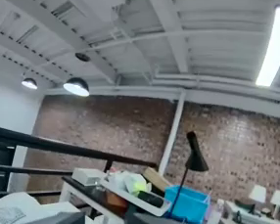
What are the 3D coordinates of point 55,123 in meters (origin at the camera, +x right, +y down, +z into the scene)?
(-3.052, 0.343, 4.808)

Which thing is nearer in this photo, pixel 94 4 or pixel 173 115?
pixel 94 4

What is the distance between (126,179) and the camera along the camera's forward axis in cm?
75.0

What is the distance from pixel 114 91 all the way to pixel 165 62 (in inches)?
62.36

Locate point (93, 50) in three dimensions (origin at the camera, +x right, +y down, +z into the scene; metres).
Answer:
(-0.983, -1.415, 3.190)

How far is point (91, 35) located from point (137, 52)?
39.78 inches

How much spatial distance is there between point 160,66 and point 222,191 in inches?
103.95

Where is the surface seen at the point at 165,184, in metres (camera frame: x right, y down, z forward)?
(0.205, 0.530, 1.038)

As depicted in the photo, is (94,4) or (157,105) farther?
(157,105)

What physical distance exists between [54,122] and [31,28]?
336.3 cm

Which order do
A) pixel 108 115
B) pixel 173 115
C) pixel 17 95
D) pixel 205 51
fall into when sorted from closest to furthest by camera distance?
pixel 205 51 < pixel 173 115 < pixel 108 115 < pixel 17 95

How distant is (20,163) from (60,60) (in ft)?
16.22

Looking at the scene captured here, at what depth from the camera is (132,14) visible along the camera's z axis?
6.993ft

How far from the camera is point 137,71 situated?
146.88 inches

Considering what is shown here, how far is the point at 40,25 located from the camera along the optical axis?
2.11m

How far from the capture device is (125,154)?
10.533 ft

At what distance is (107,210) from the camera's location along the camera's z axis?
26.09 inches

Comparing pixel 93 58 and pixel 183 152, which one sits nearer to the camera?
pixel 183 152

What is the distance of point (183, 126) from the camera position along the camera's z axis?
2946mm

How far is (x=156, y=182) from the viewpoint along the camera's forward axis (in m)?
1.06

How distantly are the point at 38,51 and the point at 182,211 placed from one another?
4.82 meters

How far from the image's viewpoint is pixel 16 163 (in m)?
4.78

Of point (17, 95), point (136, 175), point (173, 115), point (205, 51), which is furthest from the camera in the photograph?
point (17, 95)
